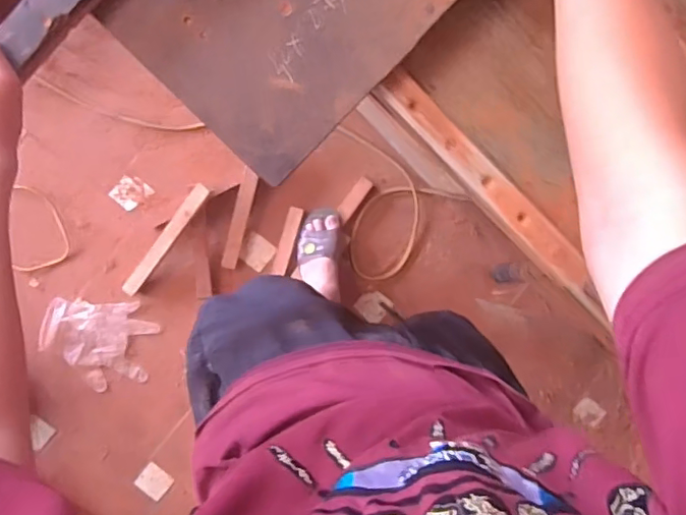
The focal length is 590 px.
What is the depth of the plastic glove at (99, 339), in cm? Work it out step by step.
Edges: (39, 330), (161, 330)
True size ≈ 28.6 cm
Apparent size = 161 − 39 = 122 px
Distance from the camera = focal length × true size ÷ apparent size = 590 × 28.6 ÷ 122 = 138.3 cm
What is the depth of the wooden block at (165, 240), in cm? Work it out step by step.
Edges: (205, 186), (125, 293)
True size ≈ 29.5 cm
Apparent size = √((205 − 125)² + (293 − 186)²) = 134 px
Distance from the camera = focal length × true size ÷ apparent size = 590 × 29.5 ÷ 134 = 129.9 cm
